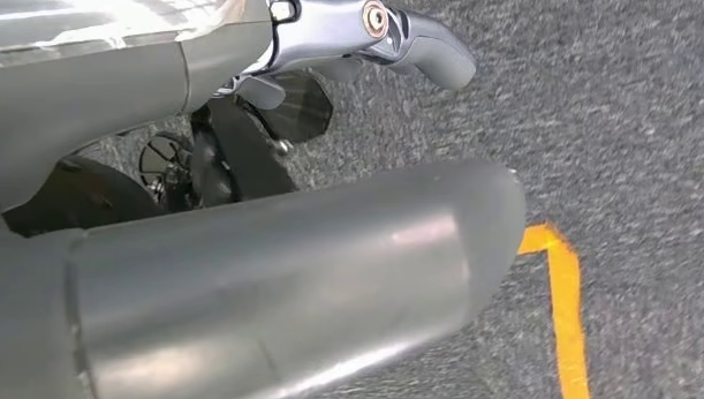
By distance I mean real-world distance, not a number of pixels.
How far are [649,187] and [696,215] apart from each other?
0.272 ft

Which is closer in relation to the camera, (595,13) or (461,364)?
(595,13)

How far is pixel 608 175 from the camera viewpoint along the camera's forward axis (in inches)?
24.66

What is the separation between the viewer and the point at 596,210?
2.131ft

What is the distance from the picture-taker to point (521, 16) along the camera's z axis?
546 mm

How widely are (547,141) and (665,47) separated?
159 millimetres

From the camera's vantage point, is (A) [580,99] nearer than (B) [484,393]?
Yes

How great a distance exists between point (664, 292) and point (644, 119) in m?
0.275

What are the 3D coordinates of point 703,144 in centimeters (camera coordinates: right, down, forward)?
(43.0, -6.7, 60.2)

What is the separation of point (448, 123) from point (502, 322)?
324 mm

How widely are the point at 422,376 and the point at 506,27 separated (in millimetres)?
540

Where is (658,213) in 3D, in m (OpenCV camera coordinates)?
(0.402, 0.019, 0.647)

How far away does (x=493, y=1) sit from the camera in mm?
542

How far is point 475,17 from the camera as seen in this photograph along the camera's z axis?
551 millimetres

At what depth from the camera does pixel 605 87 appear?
0.575 metres

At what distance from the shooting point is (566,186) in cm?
63.5

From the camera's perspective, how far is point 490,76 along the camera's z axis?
1.894 feet

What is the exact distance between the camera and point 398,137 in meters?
0.619

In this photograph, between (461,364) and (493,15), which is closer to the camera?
(493,15)

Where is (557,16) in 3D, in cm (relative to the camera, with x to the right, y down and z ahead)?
(22.6, -20.1, 54.3)

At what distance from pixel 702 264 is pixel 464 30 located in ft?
1.550
